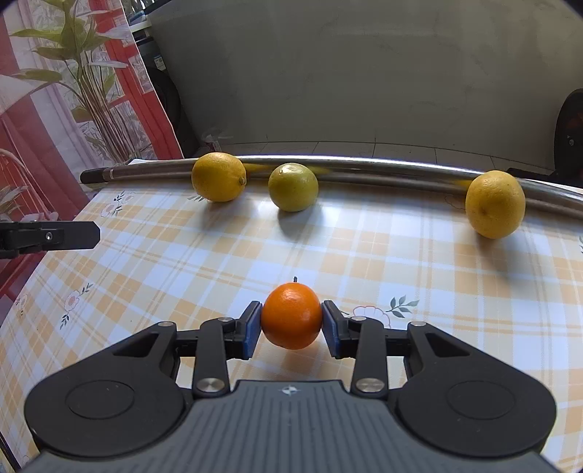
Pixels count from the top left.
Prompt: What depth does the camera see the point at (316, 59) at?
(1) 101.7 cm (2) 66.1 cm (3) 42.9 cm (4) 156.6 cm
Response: 1

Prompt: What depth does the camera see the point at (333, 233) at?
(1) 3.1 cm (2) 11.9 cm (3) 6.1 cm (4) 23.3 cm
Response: 4

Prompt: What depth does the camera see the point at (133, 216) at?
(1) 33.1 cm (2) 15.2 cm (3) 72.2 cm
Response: 1

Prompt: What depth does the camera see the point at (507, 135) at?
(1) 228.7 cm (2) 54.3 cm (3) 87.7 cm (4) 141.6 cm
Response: 3

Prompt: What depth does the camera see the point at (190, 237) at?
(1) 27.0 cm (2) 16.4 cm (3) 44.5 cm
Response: 1

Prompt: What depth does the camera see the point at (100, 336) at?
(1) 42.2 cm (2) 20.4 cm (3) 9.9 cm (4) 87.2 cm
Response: 2

